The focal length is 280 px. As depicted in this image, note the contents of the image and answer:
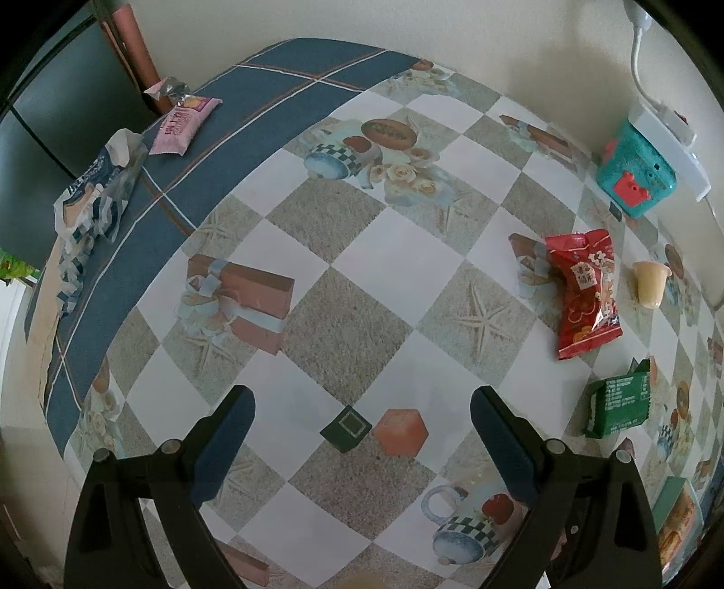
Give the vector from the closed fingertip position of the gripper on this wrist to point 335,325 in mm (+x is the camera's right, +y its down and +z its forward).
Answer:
(-15, -26, 37)

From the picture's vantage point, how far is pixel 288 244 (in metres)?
0.18

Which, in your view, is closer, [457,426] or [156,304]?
[457,426]

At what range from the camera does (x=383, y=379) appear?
6.21 inches

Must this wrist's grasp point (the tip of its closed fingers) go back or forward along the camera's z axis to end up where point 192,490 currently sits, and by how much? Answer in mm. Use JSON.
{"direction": "back", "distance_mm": 77}

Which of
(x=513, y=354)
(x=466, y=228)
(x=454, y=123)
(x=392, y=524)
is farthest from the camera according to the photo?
(x=454, y=123)

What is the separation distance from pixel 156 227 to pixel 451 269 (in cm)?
25.1

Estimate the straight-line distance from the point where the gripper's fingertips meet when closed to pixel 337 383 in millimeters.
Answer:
31

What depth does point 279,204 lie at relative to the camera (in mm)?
193

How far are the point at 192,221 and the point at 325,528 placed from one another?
24.8 cm

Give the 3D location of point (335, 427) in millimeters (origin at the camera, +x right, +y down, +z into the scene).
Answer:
(-15, 67, 151)

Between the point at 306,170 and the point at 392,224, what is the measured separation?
3.42 inches

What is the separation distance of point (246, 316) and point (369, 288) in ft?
0.27

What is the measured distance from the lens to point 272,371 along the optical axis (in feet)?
0.53

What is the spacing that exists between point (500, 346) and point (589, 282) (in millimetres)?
75

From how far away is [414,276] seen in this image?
17.4 centimetres

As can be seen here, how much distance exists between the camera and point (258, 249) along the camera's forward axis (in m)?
0.18

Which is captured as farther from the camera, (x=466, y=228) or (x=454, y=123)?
(x=454, y=123)

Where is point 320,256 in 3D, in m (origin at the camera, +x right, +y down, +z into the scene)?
(-0.027, -0.036, 0.180)

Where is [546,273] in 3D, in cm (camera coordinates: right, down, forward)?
(13.9, -2.8, 17.3)

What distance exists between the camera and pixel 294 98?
23.7cm

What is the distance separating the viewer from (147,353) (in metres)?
0.16

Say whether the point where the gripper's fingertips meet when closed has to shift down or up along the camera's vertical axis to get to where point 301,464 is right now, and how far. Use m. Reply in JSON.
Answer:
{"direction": "down", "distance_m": 0.056}

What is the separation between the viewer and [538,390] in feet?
0.50

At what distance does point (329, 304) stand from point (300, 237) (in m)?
0.05

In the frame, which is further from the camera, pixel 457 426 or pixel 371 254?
pixel 371 254

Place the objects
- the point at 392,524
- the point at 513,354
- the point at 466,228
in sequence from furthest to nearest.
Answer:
1. the point at 466,228
2. the point at 513,354
3. the point at 392,524
